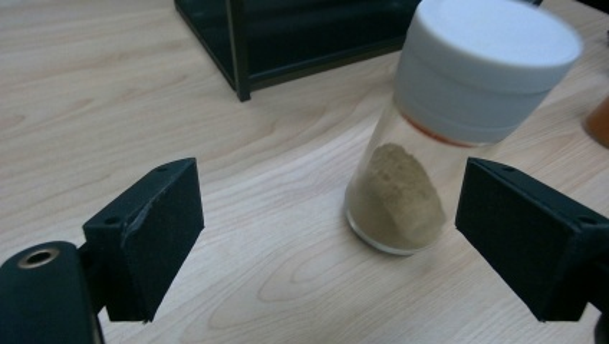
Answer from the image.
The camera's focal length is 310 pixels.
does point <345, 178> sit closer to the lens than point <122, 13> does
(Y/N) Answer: Y
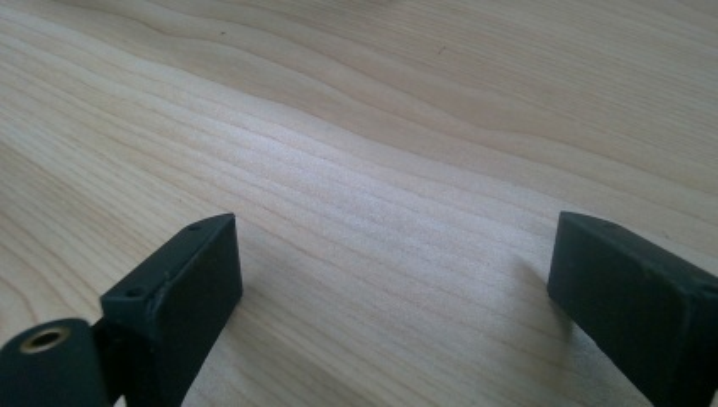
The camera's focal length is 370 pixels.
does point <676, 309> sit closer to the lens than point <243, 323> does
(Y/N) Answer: Y
